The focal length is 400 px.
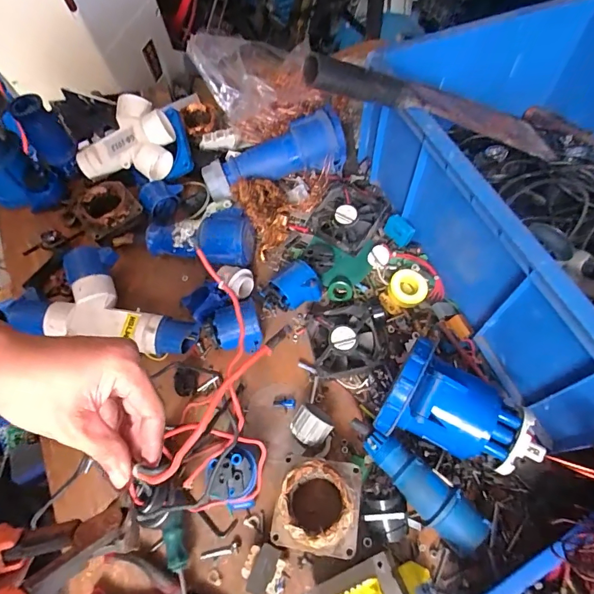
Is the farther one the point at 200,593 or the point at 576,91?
the point at 576,91

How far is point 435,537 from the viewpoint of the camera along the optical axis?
0.411m

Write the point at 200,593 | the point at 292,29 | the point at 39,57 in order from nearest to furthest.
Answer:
the point at 200,593, the point at 39,57, the point at 292,29

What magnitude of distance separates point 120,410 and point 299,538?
20.1 centimetres

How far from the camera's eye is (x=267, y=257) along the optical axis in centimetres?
57.1

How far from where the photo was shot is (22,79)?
3.353 feet

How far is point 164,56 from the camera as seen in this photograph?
1.127 m

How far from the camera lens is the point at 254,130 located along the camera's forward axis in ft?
1.961

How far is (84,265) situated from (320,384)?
332 mm

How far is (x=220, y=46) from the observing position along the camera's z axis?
0.514 meters

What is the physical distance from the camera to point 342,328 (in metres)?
0.486

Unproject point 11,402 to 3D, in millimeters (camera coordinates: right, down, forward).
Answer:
(-170, 62, 238)

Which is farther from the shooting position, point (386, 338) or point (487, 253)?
point (386, 338)

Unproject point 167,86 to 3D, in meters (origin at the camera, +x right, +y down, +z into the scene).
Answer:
(-0.378, -0.617, 1.154)

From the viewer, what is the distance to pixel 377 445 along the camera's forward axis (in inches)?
16.52

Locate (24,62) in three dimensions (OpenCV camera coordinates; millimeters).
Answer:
(-688, -592, 988)

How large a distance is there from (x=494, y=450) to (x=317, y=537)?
178mm

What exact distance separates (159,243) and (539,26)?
23.27 inches

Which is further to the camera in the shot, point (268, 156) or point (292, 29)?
point (292, 29)

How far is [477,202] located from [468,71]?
328mm

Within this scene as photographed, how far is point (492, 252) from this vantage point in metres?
0.441

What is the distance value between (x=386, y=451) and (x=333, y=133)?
408 millimetres

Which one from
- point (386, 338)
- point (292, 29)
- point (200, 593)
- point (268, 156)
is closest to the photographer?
point (200, 593)
